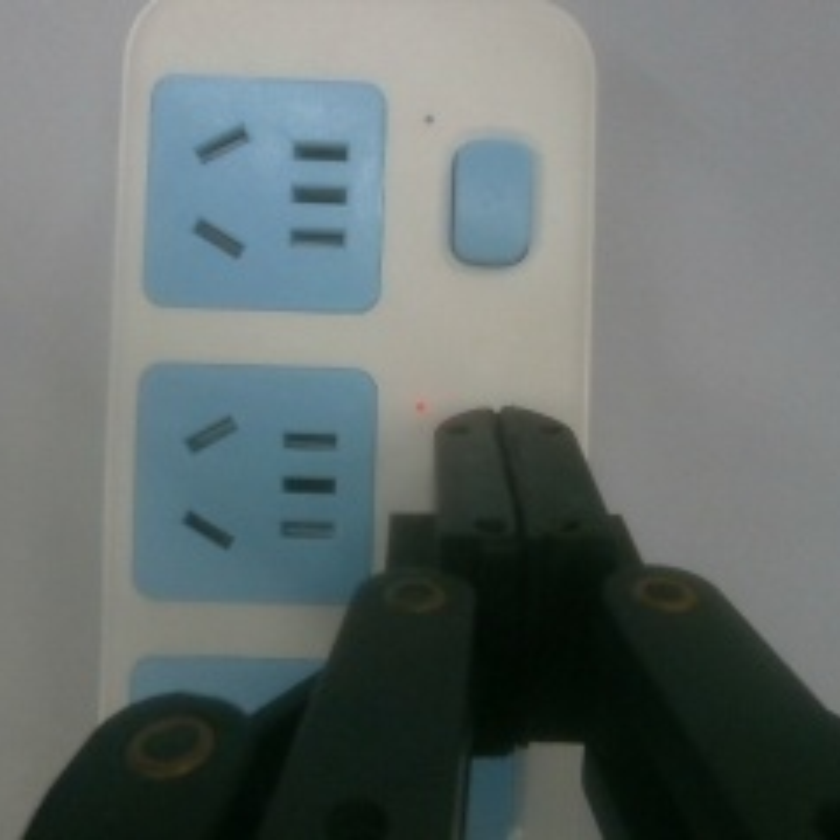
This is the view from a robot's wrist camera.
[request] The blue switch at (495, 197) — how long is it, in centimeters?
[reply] 1.9 centimeters, roughly.
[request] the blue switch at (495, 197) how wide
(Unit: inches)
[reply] I'd estimate 0.5 inches.
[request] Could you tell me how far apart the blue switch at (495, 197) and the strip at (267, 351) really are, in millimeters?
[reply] Somewhere around 40 millimeters.
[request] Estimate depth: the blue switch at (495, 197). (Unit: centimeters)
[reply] Approximately 11.0 centimeters.
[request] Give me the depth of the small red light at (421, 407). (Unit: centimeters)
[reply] Roughly 11.0 centimeters from the viewpoint.
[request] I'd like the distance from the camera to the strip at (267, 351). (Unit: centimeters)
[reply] It's roughly 11.0 centimeters from the lens.
